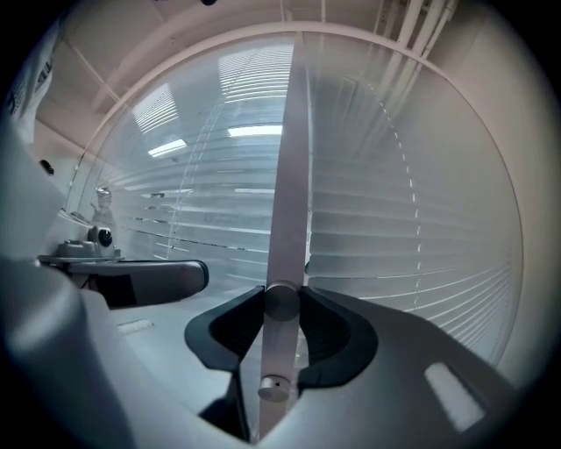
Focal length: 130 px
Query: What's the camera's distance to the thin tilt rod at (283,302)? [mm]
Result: 95
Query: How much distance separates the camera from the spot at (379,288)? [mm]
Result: 150
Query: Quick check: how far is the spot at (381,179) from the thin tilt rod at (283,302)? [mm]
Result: 220
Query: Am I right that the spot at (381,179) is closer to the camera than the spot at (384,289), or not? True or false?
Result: False
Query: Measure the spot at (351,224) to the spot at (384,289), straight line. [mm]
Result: 108
